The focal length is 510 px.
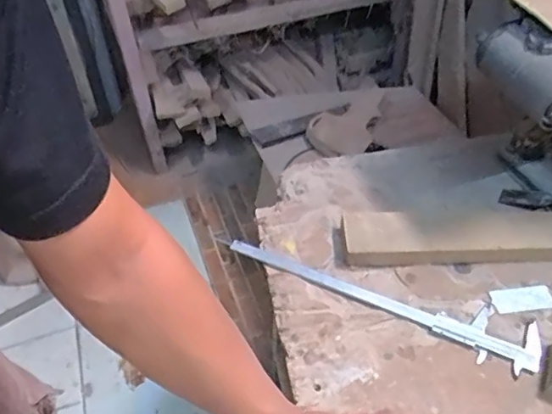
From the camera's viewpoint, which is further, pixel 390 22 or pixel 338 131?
pixel 390 22

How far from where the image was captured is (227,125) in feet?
5.546

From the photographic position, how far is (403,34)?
1.565 meters

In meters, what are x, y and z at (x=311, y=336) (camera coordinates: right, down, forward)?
(0.042, 0.154, 0.607)

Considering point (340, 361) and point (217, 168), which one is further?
point (217, 168)

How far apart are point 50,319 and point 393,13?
133.2 cm

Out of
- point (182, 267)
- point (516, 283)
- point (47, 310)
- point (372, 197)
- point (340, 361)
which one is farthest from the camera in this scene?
point (47, 310)

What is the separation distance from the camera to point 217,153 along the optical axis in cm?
173.9

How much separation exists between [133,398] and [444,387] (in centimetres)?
91.5

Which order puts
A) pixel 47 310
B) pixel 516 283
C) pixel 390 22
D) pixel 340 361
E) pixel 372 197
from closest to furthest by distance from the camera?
pixel 340 361
pixel 516 283
pixel 372 197
pixel 47 310
pixel 390 22

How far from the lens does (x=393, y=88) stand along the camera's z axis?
5.501ft

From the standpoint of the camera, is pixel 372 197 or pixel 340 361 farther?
pixel 372 197

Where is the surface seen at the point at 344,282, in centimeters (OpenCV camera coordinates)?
(8.7, 9.7, 65.5)

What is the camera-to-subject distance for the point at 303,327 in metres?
0.615

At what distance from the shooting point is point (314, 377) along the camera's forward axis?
1.876 ft

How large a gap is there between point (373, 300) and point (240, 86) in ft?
3.788

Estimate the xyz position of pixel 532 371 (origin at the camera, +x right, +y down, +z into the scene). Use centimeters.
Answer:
(28.3, 18.1, 57.6)

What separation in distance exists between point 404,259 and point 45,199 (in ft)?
1.647

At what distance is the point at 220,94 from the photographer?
1.672 metres

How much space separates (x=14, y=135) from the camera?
24.8 centimetres

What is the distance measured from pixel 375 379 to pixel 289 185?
32.2 cm

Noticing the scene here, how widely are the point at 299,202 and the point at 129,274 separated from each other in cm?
44.5

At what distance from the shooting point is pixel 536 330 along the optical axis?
61.1 cm
